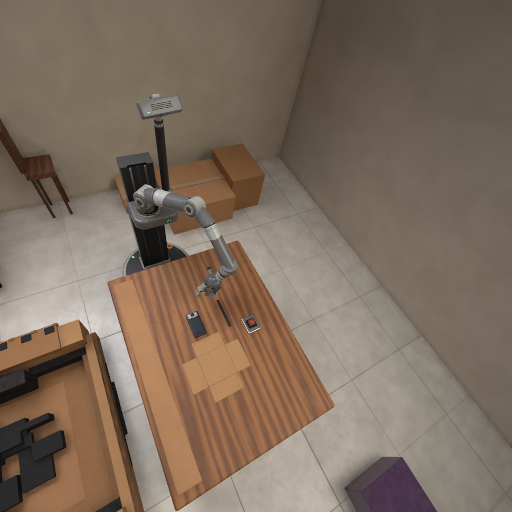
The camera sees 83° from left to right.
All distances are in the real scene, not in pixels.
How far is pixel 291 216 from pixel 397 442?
2.456 metres

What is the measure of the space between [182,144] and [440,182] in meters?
2.596

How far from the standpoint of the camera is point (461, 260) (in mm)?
2366

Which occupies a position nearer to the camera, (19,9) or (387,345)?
(19,9)

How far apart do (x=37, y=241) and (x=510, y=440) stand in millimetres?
4629

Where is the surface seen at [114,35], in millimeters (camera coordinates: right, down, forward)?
(-1092, -1701, 2235)

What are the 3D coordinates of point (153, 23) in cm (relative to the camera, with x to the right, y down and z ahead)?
(-81.1, -183.9, 229.1)

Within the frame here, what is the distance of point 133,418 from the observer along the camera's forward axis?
7.022 feet

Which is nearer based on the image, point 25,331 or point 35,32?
point 35,32

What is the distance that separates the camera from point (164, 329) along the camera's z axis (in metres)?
1.769

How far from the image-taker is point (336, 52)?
9.203 feet

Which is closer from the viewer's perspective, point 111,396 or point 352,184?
point 111,396

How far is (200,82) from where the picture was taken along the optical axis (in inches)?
111.51

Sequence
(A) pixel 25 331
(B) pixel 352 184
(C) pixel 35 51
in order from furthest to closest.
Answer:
(B) pixel 352 184 > (A) pixel 25 331 > (C) pixel 35 51

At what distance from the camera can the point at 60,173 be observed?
2.885 metres

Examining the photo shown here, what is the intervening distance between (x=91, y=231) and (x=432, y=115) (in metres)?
3.241

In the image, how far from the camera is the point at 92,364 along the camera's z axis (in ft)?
6.878

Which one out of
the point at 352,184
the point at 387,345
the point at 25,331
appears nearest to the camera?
the point at 25,331

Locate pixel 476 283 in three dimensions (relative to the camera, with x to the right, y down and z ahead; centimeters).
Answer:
(176.4, 22.0, 231.8)

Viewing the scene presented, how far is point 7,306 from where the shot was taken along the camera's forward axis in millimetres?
2428

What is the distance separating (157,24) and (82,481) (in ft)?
10.928

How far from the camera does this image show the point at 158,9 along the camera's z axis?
7.339 feet

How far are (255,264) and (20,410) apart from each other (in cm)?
218.2
